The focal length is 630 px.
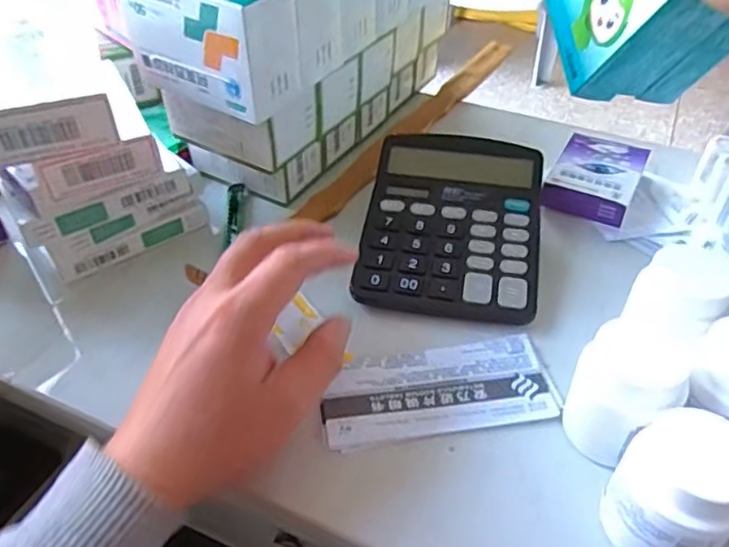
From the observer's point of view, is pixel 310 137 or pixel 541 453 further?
pixel 310 137

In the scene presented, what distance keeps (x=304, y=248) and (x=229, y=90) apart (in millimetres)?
116

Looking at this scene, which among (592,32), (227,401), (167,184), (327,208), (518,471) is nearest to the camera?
(227,401)

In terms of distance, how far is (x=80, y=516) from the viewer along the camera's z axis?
252mm

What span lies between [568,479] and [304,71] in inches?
10.92

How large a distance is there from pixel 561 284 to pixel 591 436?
12.7 cm

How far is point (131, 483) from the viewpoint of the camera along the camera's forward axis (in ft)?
0.840

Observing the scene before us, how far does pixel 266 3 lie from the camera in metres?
0.328

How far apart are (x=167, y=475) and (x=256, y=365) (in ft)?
0.189

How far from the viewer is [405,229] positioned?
423 mm

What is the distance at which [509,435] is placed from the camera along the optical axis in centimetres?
32.9

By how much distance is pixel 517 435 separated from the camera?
0.329m

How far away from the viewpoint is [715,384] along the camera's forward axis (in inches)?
11.45

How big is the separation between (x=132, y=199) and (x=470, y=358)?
239 mm

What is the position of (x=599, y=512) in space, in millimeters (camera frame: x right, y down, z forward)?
(112, 114, 294)

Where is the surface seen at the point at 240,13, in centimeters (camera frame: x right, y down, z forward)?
(-6.4, -13.4, 32.4)

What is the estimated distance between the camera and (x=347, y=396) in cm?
34.3

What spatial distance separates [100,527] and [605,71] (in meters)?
0.352

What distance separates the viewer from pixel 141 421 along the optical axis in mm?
273

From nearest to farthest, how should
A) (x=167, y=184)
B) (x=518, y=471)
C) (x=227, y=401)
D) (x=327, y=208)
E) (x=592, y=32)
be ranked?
(x=227, y=401) → (x=518, y=471) → (x=592, y=32) → (x=167, y=184) → (x=327, y=208)

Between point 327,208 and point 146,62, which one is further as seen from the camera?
point 327,208

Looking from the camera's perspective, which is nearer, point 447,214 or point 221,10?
point 221,10

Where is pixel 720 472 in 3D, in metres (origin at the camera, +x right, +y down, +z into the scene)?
(0.140, 0.079, 0.244)
